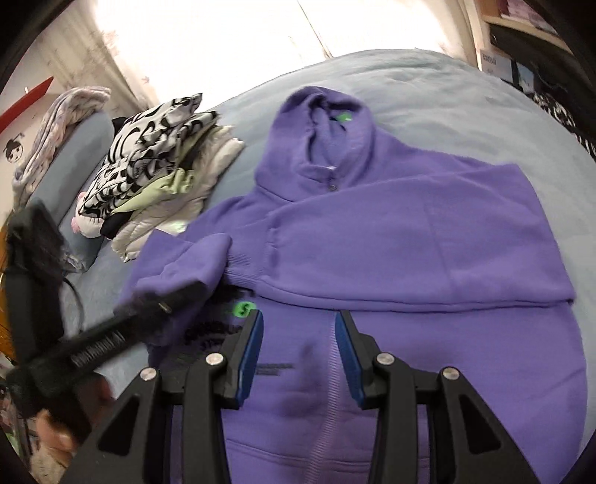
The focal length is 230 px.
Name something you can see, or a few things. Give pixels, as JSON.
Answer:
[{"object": "bed", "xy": [466, 97]}]

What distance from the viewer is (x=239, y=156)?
453mm

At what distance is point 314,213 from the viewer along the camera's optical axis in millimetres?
272

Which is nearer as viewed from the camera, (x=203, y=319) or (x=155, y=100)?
(x=203, y=319)

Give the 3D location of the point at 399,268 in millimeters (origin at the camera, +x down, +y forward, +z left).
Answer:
(11, 196, -92)

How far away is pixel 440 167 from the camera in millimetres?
238

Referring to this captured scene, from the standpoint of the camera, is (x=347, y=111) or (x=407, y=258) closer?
(x=407, y=258)

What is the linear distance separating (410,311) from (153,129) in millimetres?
565

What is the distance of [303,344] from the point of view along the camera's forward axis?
19.2 cm

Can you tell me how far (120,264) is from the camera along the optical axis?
44.6cm

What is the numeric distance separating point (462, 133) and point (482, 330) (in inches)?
12.38

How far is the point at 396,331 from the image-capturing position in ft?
0.55

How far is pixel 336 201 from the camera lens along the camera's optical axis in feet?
0.89

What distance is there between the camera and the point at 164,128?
0.29 meters

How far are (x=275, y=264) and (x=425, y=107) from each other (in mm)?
422

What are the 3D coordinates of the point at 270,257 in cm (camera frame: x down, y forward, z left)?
(0.0, 26.0, 3.2)

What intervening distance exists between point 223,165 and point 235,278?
287mm

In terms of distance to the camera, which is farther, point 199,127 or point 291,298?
point 199,127
